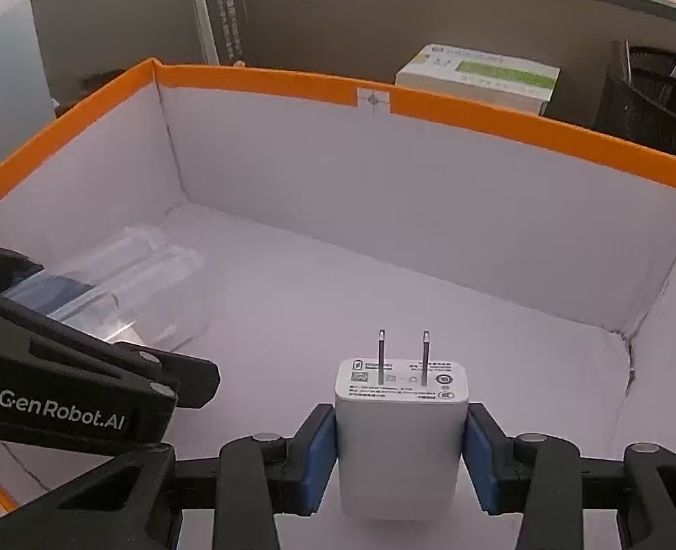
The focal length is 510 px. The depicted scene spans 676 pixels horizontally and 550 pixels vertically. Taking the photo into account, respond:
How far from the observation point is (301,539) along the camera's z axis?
17.8 cm

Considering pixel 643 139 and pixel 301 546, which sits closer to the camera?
pixel 301 546

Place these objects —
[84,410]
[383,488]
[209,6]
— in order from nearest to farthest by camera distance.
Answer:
[84,410] < [383,488] < [209,6]

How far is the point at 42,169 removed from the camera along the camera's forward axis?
0.725 feet

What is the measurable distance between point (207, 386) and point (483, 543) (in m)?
0.119

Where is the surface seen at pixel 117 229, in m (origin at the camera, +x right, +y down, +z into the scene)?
(-0.131, -0.028, 0.284)

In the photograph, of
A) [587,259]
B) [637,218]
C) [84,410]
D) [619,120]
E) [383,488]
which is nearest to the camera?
[84,410]

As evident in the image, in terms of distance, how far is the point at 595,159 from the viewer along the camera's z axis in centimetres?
17.1

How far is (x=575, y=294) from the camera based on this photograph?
0.220 metres

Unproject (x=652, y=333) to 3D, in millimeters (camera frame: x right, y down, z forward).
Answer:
(132, 24, 187)

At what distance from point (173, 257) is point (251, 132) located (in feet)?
0.306

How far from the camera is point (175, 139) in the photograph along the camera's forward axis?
28.8cm

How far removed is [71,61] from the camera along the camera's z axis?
503 millimetres

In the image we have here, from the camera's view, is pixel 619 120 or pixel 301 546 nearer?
pixel 301 546

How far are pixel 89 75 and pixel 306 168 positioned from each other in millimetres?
374

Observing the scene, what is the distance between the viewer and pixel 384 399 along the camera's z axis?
0.126m

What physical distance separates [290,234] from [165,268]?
4.68 inches

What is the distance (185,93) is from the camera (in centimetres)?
25.4

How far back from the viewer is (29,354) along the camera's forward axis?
9.6cm

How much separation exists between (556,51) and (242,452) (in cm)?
30.0

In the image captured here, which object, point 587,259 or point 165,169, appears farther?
point 165,169

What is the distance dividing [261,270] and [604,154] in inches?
7.18

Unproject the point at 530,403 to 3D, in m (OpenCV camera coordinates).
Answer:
(0.083, 0.055, 0.206)
